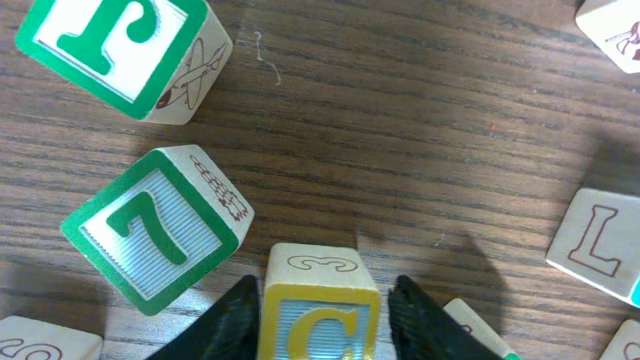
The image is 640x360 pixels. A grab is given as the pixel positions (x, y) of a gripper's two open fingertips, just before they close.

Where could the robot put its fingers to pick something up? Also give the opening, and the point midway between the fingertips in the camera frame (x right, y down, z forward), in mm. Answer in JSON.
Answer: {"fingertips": [[77, 282], [291, 140]], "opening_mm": 76, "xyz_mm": [-41, 9, 96]}

